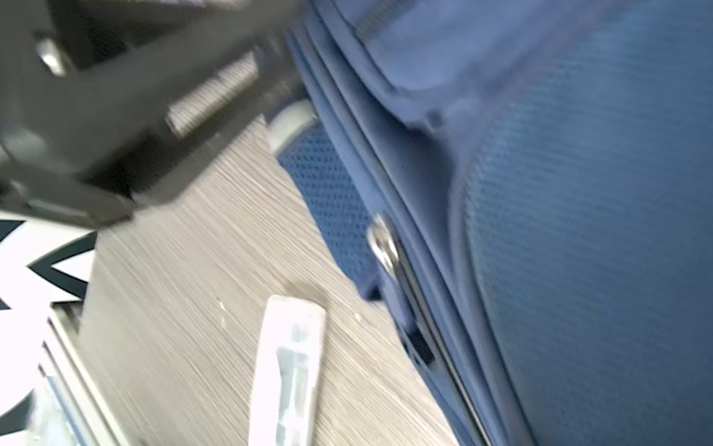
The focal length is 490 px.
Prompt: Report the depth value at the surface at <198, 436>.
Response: Approx. 39.7 centimeters.

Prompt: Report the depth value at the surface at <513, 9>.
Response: Approx. 11.9 centimeters.

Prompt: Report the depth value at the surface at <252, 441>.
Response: Approx. 31.6 centimeters.

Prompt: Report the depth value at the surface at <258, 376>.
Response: Approx. 31.2 centimeters.

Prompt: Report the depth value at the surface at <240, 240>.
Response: Approx. 36.5 centimeters.

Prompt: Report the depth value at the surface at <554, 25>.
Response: Approx. 11.2 centimeters.

